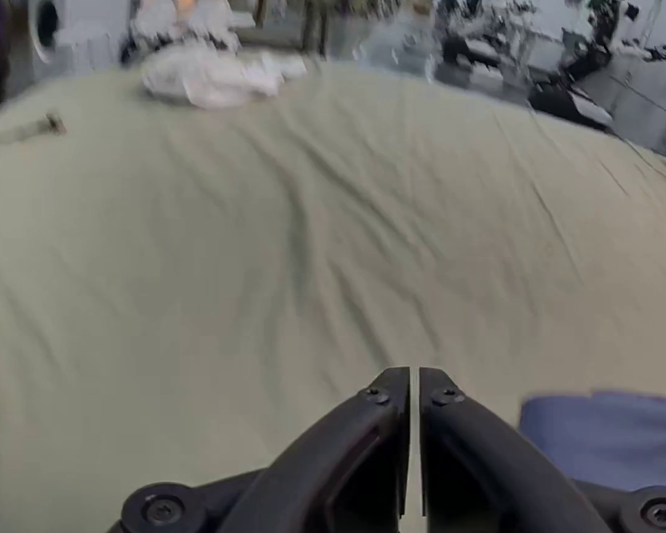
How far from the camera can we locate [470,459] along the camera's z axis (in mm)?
68

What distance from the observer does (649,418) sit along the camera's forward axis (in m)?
0.20

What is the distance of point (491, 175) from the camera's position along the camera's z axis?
48.5cm

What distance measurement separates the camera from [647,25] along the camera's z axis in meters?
1.77

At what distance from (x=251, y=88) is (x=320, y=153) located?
0.27m

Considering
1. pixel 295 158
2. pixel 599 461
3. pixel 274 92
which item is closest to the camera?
pixel 599 461

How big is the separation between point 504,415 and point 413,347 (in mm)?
89

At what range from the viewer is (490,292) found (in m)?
0.31

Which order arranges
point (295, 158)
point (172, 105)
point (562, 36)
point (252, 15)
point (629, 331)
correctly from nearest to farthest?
point (629, 331) < point (295, 158) < point (172, 105) < point (252, 15) < point (562, 36)

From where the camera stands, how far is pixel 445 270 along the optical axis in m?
0.33

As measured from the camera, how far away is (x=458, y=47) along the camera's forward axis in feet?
10.57

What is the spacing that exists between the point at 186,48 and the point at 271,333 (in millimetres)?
612

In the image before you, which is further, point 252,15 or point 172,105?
point 252,15

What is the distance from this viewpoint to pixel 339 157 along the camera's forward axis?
0.47 m

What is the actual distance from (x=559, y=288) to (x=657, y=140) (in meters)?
2.96

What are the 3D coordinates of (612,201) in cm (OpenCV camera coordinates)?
(50.9, -10.8, 48.9)

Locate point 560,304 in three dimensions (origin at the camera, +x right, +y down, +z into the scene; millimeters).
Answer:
(229, 46, 305)

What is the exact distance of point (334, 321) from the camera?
27.8 centimetres

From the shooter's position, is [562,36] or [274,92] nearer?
[274,92]

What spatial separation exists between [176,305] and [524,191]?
481 millimetres

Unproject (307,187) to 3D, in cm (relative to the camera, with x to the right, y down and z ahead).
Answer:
(-3.2, -9.2, 40.6)

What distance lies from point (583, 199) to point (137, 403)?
64.9 centimetres
